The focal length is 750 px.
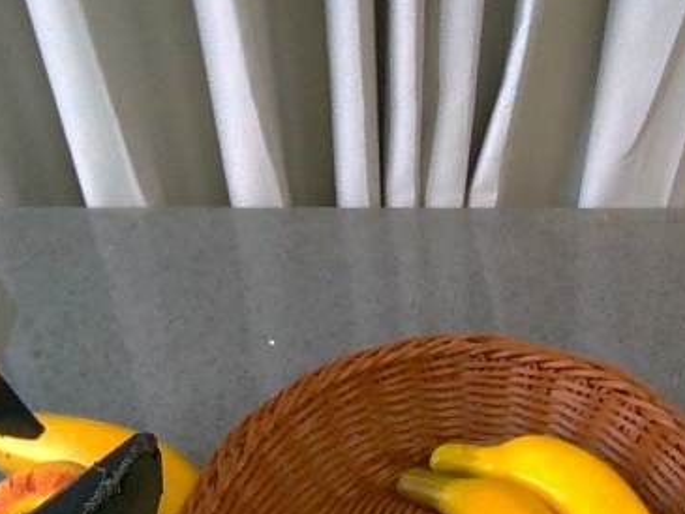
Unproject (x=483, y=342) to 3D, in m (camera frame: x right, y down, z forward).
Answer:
(0.074, 0.045, 0.387)

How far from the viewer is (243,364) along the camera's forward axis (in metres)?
0.500

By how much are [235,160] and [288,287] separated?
0.162 metres

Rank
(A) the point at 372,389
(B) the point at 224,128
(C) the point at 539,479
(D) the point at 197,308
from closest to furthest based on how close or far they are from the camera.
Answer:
(C) the point at 539,479
(A) the point at 372,389
(D) the point at 197,308
(B) the point at 224,128

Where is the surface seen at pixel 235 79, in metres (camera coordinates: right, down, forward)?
(-0.087, -0.146, 0.635)

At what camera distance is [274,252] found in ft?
2.062

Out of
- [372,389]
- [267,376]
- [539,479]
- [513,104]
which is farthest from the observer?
[513,104]

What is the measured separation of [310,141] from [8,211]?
291 millimetres

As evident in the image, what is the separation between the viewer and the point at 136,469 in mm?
91

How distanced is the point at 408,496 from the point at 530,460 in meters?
0.062

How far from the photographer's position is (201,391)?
0.480 meters

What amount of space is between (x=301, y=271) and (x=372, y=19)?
20.8cm

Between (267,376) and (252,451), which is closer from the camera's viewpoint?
(252,451)

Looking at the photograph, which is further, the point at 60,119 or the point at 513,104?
the point at 60,119

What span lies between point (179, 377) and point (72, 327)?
10.9cm

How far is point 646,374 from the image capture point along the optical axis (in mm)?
458

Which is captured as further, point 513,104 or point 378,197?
point 378,197

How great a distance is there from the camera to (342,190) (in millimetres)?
689

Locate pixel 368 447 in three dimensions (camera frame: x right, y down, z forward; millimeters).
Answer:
(14, 99, 385)

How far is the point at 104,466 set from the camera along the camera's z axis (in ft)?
0.296

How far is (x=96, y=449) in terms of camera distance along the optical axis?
0.385m

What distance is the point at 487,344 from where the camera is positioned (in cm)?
38.5

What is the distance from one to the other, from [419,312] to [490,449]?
0.612 feet
